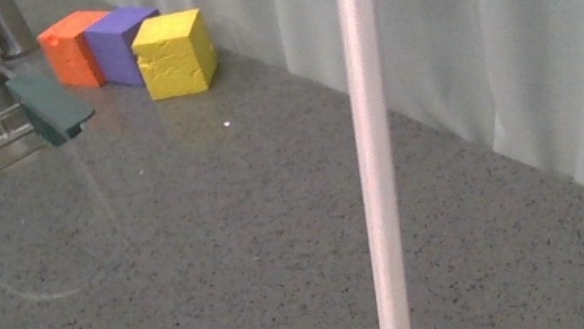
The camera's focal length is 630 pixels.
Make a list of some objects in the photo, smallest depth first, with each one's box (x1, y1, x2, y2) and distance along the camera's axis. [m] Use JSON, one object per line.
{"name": "yellow block", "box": [132, 9, 217, 99], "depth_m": 0.599}
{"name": "purple block", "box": [83, 8, 159, 85], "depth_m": 0.624}
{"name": "orange block", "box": [38, 11, 109, 87], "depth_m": 0.646}

